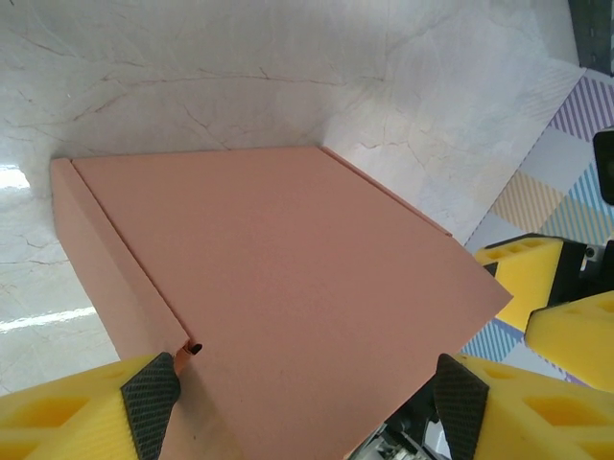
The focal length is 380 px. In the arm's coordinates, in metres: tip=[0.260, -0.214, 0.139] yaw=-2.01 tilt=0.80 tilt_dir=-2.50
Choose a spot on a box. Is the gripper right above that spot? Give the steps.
Box: pixel (289, 267)
Spot straight below the gripper: (203, 267)
Error right in the image ≈ 0.026 m
Error up in the image ≈ -0.013 m
Image right, in the arm's axes = (cos(yaw), sin(yaw)) = (cos(-2.01), sin(-2.01)) = (-0.425, -0.905)
Image up, in the arm's axes = (-sin(yaw), cos(yaw)) = (0.905, -0.425)
Move = error right × image right + error up × image up = 0.026 × (-0.425, -0.905) + (-0.013) × (0.905, -0.425) = (-0.023, -0.018) m
Target = tip + move = (0.260, -0.214) + (-0.023, -0.018) = (0.237, -0.232) m
Distance to move = √((-0.023)² + (-0.018)²) = 0.029 m
Lined up (within 0.02 m)? 0.029 ≥ 0.02, so no
